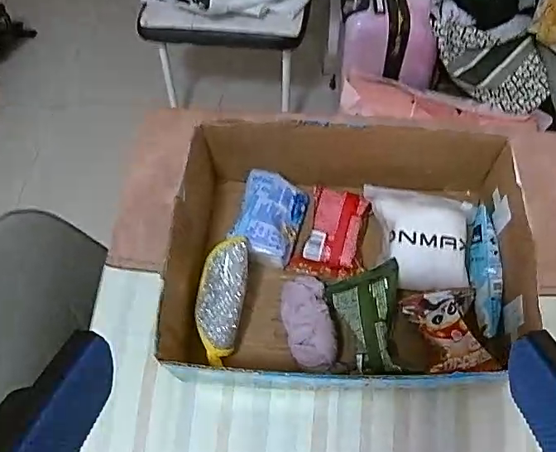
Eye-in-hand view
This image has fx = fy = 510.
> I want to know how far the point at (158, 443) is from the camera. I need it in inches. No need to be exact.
18 inches.
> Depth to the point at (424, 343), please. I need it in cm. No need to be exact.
49 centimeters.
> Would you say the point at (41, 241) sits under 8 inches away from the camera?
No.
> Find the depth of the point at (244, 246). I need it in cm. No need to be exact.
49 centimeters.
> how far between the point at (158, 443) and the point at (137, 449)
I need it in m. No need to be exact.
0.02 meters.
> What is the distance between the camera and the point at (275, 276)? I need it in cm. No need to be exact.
53 centimeters.
